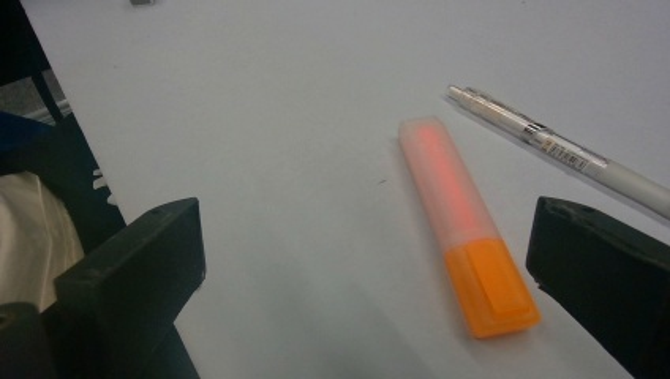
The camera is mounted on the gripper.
Q1. Would pulling the highlighter located at <465, 226> to the left bring it closer to the centre of the photo?
a) no b) yes
A1. b

Q2. Is the highlighter located at <465, 226> neither right of the centre nor in the exact middle of the photo?
a) no b) yes
A2. a

